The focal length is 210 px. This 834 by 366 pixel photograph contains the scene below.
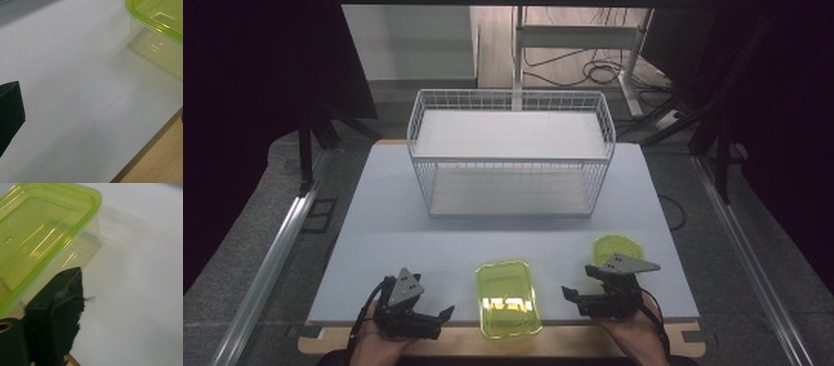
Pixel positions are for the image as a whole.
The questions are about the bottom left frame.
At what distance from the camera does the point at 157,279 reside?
177 millimetres

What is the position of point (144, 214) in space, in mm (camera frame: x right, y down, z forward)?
(58, -67, 225)

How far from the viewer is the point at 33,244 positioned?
240mm

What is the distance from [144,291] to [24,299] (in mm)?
112

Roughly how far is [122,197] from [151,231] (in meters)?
0.070

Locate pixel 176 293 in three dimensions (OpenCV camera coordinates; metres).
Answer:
(0.070, 0.016, 0.164)

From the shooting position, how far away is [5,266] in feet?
0.776

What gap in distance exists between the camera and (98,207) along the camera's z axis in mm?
177

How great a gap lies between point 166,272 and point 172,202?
9.4 cm

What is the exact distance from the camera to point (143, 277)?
0.183 meters

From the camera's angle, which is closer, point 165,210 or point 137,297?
point 137,297

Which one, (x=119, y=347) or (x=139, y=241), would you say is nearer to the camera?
(x=119, y=347)

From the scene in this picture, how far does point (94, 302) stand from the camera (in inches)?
7.34

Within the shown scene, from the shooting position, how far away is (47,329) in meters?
0.072

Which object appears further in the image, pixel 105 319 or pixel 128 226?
pixel 128 226

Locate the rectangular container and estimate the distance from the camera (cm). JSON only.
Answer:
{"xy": [12, 249], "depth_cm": 24.3}

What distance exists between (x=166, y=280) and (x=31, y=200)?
0.535ft

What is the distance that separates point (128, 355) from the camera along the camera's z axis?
152 mm
